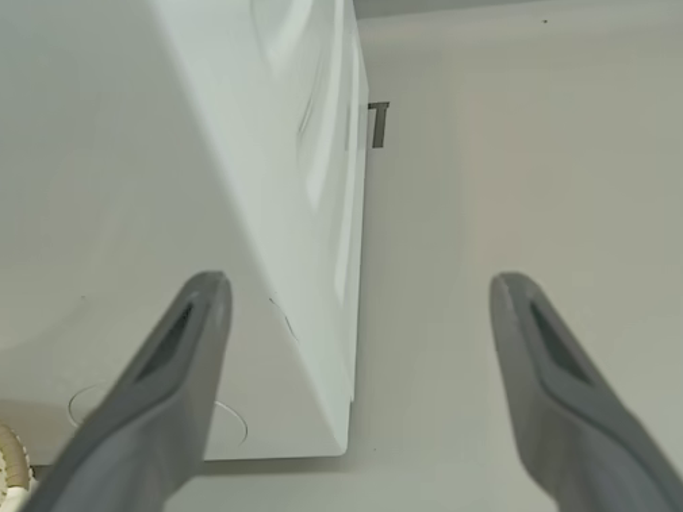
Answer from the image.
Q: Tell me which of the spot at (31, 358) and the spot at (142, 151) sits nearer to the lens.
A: Out of the spot at (31, 358) and the spot at (142, 151), closest to the camera is the spot at (142, 151).
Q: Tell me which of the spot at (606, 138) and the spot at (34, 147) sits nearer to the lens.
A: Out of the spot at (606, 138) and the spot at (34, 147), closest to the camera is the spot at (34, 147).
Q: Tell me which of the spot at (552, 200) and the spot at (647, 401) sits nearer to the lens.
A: Out of the spot at (552, 200) and the spot at (647, 401), closest to the camera is the spot at (647, 401).
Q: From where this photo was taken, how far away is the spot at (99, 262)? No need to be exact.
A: Relative to the camera, the spot at (99, 262) sits at a depth of 12 inches.
